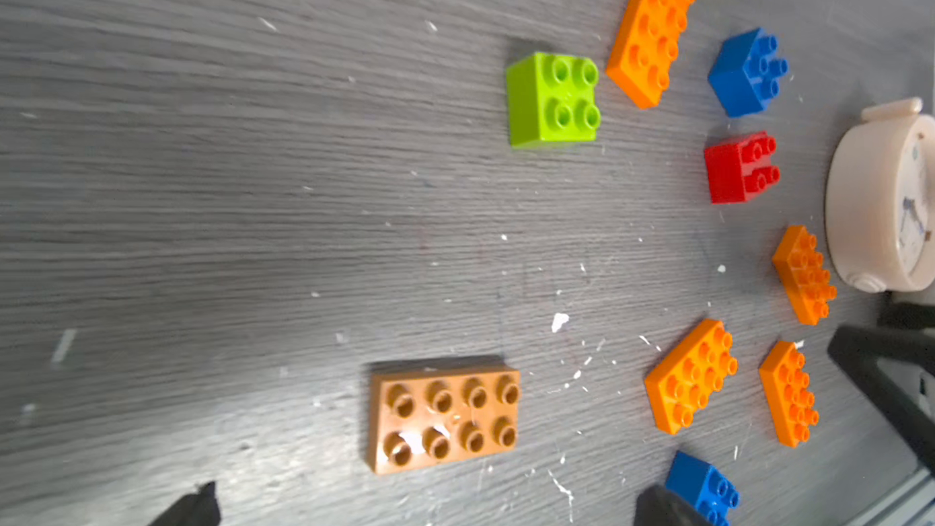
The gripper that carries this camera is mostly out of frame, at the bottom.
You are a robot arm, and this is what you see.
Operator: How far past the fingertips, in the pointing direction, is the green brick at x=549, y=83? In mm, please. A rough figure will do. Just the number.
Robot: 126
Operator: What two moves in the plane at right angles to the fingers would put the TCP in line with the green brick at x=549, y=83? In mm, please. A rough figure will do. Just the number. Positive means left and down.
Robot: -52, -68
